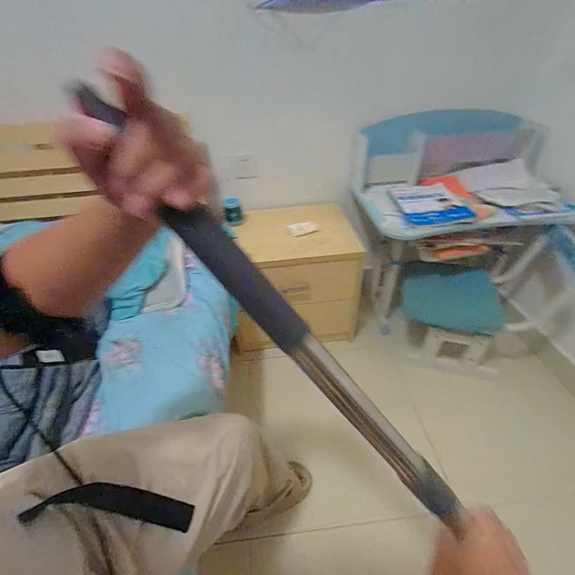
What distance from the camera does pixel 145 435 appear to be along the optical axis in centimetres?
47.4

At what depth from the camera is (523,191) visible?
1.00m

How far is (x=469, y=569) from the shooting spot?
0.846 feet

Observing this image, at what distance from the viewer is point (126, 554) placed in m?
0.35

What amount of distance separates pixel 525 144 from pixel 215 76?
3.632 feet

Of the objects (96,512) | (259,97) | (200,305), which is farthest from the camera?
(259,97)

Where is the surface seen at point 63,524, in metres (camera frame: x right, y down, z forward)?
(-0.257, 0.272, 0.341)

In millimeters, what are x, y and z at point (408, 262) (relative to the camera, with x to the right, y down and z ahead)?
(486, -100, 1187)

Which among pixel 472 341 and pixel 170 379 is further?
pixel 472 341

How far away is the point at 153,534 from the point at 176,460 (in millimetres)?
86

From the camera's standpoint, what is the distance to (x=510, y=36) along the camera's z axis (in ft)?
3.09

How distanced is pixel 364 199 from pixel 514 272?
60.3cm

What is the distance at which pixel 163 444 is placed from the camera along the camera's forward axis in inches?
17.97

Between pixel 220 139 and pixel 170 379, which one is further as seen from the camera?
pixel 220 139

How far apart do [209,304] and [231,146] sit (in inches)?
25.78

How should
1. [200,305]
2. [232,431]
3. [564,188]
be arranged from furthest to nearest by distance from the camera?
[564,188] > [200,305] > [232,431]

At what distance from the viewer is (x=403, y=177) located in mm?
1171

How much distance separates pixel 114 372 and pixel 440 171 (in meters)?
1.27

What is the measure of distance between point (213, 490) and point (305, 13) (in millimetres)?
1221

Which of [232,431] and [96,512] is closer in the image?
[96,512]

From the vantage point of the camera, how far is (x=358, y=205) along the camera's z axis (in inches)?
44.92

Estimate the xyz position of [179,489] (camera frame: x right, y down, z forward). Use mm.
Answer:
(-156, 292, 431)

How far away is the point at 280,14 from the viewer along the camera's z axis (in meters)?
0.88
